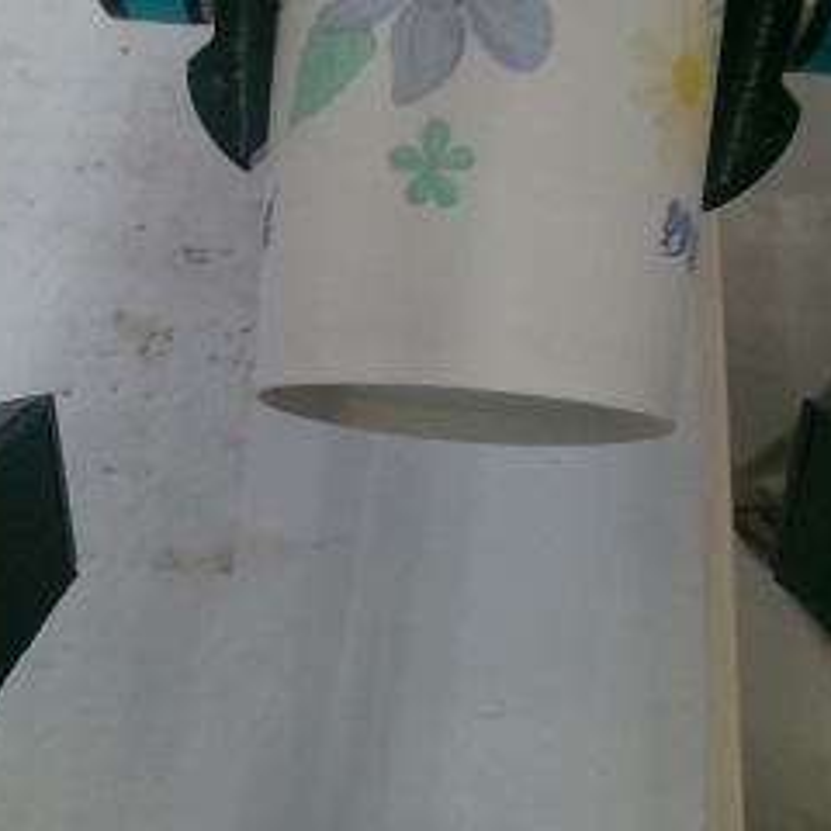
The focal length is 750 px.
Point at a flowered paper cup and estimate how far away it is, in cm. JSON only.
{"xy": [493, 122], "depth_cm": 7.5}
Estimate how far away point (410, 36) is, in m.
0.078
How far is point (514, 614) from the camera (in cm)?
21.8
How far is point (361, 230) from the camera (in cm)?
8.0
